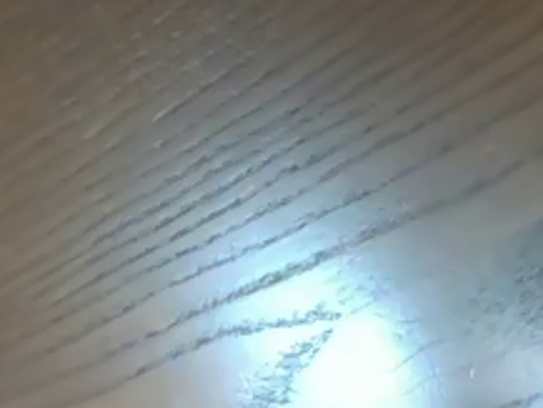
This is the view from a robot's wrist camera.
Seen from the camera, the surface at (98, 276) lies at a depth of 23.7 centimeters.
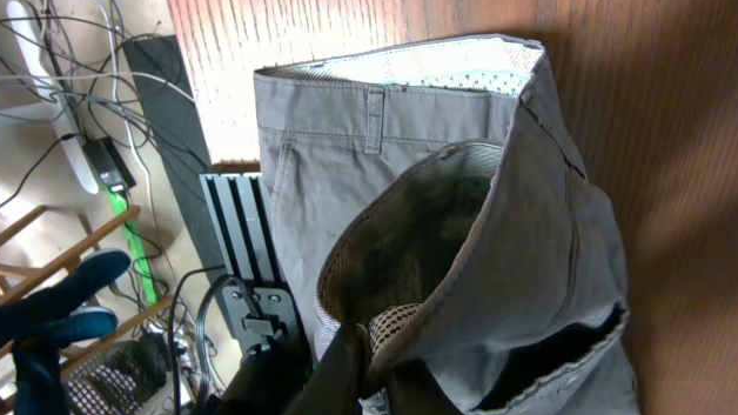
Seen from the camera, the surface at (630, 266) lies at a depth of 28.5 centimeters.
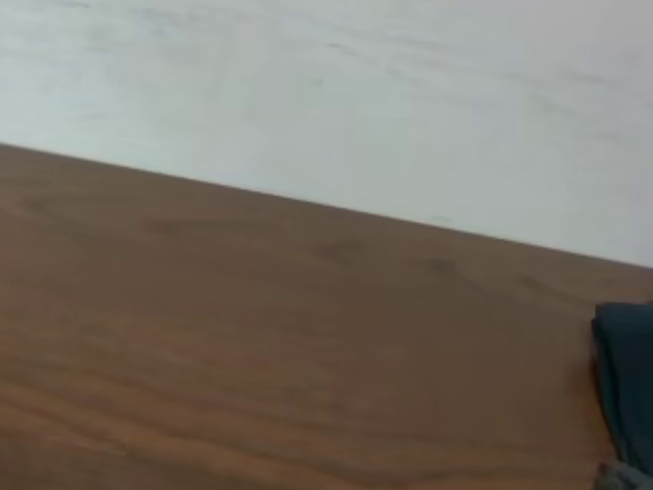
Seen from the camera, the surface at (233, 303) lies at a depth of 44.2 centimeters.
